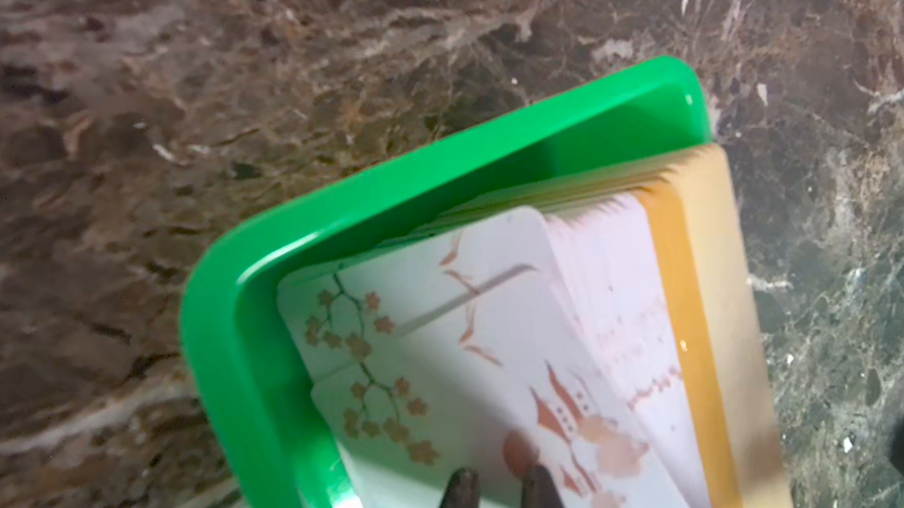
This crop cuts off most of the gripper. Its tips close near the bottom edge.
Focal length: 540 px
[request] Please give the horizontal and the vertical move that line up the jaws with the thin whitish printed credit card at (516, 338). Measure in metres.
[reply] right 0.004, then up 0.028
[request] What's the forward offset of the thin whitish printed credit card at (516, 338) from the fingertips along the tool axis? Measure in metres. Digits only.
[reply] 0.006
